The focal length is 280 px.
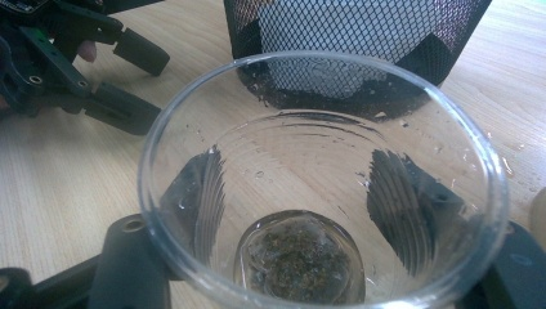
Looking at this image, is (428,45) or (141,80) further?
(141,80)

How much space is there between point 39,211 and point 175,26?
0.26m

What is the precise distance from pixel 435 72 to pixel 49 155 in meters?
0.28

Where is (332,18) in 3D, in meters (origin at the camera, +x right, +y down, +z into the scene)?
(0.037, -0.084, 0.172)

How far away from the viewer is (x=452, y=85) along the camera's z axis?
0.23m

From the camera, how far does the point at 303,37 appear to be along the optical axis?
18.2cm

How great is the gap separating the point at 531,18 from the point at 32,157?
0.50 meters

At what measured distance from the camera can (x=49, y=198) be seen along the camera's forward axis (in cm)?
16.0

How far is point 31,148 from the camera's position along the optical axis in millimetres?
190

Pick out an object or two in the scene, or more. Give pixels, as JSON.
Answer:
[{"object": "cup", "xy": [322, 187]}]

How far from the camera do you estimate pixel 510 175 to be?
0.531 ft

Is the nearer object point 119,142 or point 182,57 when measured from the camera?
point 119,142

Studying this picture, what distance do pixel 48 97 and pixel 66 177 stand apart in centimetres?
5.1

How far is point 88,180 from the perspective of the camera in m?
0.17

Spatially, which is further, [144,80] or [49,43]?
[144,80]

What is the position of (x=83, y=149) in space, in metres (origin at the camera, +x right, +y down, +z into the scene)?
(-0.128, -0.003, 0.188)

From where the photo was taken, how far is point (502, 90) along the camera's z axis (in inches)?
8.75

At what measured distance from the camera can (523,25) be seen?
30.9 cm
